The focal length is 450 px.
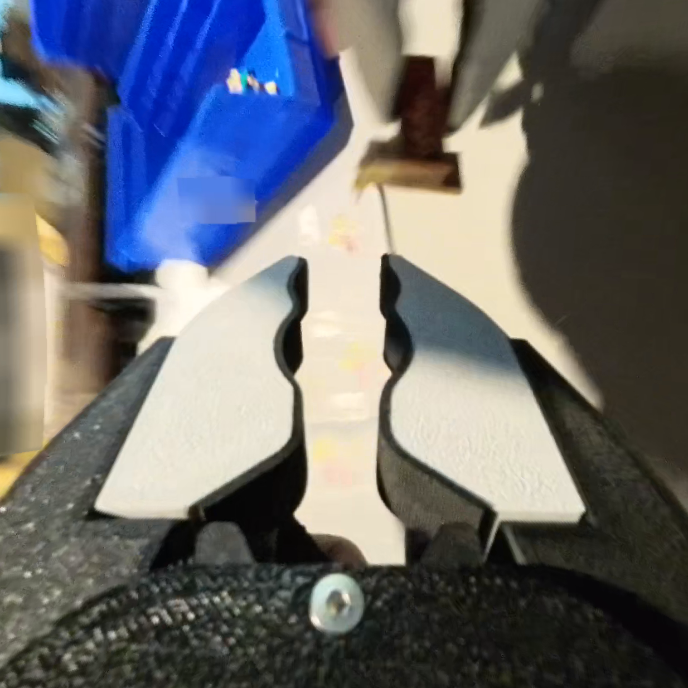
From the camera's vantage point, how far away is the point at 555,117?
0.207 meters

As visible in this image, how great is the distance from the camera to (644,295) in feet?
0.596

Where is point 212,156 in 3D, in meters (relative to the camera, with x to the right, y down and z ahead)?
(-0.104, -0.150, 0.339)

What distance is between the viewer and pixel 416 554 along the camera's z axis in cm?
26.8

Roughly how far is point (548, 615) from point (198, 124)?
0.333m

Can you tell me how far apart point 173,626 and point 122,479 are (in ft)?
0.081

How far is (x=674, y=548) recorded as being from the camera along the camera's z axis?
0.061 m

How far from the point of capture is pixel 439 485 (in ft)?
0.223

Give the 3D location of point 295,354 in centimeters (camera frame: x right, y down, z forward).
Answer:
(-1.2, 0.2, 10.8)

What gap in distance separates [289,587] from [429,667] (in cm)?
1.6

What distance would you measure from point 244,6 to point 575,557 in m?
0.521

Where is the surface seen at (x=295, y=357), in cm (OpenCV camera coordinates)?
(-1.2, 0.2, 10.9)

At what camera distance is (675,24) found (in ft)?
0.550

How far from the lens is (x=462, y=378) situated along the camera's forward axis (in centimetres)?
8.5

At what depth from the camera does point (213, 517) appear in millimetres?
66

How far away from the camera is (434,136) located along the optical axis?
5.19 inches
